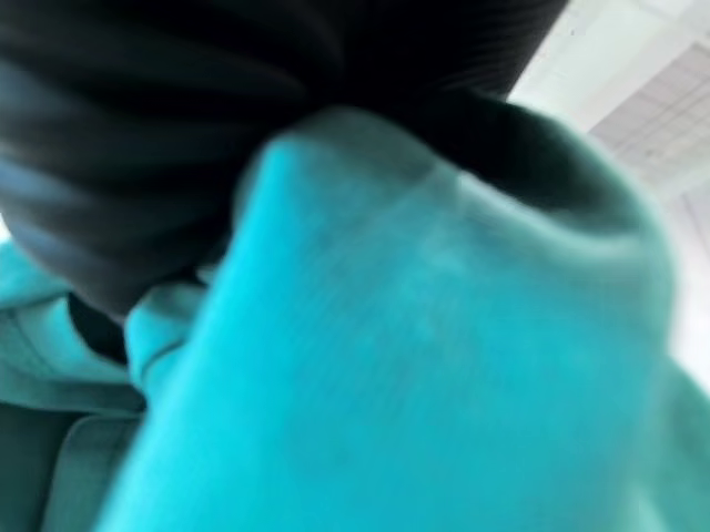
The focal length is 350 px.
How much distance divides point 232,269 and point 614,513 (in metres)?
0.07

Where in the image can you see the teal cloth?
(422,366)

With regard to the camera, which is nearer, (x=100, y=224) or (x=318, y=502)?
(x=318, y=502)

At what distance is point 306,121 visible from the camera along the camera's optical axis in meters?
0.06

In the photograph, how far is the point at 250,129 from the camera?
0.06 metres

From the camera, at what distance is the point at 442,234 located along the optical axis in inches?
2.39

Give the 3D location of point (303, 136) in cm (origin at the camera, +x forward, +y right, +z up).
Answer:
(6.0, -0.6, 2.5)

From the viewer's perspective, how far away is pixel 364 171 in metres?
0.06

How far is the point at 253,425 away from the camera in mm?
50

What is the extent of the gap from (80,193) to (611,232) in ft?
0.32

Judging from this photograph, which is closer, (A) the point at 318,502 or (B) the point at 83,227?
(A) the point at 318,502

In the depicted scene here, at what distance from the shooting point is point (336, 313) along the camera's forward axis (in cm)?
5.5

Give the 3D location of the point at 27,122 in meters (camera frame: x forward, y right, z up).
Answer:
(0.054, -0.049, 0.025)

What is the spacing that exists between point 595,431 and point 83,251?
0.10m

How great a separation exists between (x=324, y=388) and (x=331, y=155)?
3.8cm

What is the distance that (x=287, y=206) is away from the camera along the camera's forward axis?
0.186 ft

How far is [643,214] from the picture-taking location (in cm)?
6.5
